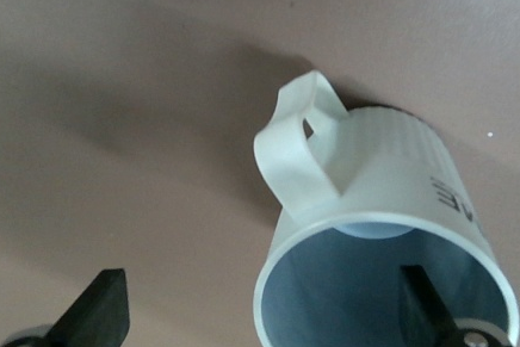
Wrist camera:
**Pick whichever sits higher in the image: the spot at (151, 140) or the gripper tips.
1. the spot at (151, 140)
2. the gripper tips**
1. the spot at (151, 140)

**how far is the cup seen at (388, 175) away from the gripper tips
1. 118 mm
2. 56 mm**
2. 56 mm

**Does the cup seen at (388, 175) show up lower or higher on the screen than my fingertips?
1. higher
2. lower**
1. higher

